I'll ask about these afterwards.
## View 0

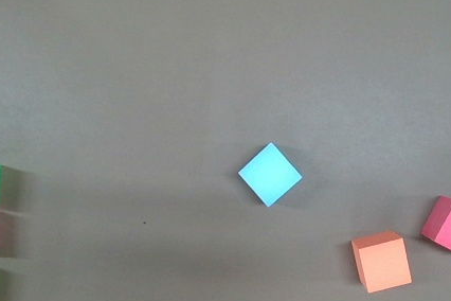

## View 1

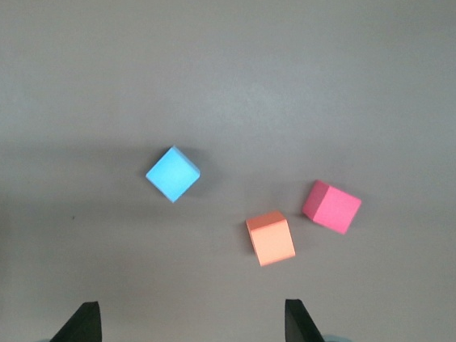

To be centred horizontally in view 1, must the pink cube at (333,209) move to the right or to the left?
left
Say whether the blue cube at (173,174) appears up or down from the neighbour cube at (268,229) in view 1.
up
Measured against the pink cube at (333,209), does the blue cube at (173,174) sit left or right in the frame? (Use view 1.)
left
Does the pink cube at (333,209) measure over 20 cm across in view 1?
no
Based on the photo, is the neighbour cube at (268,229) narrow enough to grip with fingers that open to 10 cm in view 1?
yes
